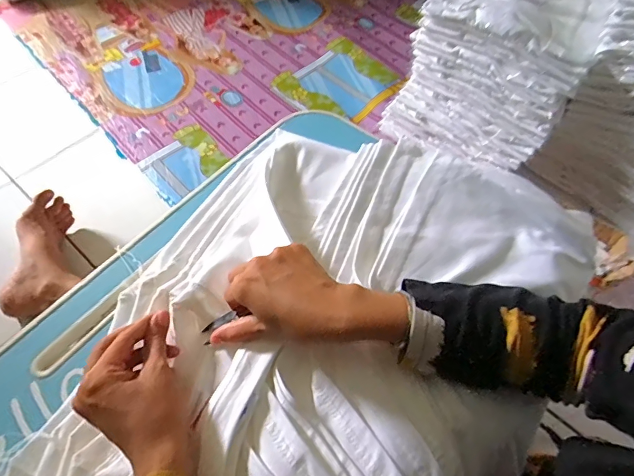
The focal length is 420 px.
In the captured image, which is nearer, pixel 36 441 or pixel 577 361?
pixel 577 361

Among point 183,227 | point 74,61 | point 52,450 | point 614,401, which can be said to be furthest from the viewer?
point 74,61

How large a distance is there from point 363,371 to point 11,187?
836 millimetres

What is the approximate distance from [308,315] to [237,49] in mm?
905

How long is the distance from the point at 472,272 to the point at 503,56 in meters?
0.370

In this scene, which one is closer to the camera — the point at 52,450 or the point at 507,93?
the point at 52,450

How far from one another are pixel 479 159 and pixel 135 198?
65.9 centimetres

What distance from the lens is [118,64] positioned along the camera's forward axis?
3.389 ft

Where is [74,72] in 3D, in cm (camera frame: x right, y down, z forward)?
(-57.0, -39.6, 102.2)

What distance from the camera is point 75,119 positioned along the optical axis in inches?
37.27

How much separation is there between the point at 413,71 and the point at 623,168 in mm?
394

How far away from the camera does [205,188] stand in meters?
0.536

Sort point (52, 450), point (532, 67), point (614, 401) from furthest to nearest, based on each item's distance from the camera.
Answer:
point (532, 67), point (52, 450), point (614, 401)

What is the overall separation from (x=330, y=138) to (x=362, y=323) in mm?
335

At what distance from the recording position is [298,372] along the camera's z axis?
382 millimetres

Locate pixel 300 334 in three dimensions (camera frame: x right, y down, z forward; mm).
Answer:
(-12, 76, 348)

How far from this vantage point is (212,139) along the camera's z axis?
0.900 metres

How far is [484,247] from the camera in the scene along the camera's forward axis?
43.9 centimetres

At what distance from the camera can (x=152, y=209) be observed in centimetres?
82.9

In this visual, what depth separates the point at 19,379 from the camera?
0.426m

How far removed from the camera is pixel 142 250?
486 mm

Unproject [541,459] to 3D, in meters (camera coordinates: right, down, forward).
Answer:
(0.245, 0.239, 0.460)

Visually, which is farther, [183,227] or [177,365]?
[183,227]
